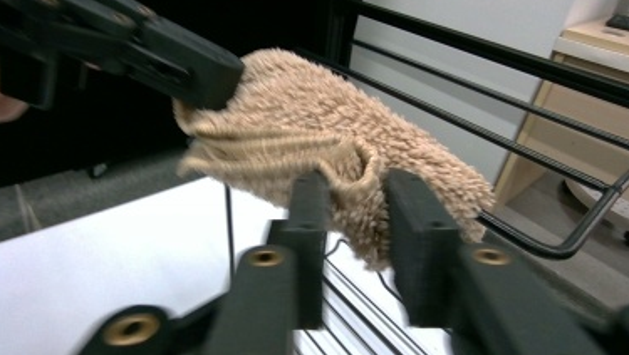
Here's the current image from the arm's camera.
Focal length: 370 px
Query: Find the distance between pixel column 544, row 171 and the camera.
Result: 171.5 cm
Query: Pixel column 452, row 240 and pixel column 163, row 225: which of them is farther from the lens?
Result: Pixel column 163, row 225
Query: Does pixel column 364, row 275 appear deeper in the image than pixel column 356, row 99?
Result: Yes
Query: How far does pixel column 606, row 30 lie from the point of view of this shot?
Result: 105.5 cm
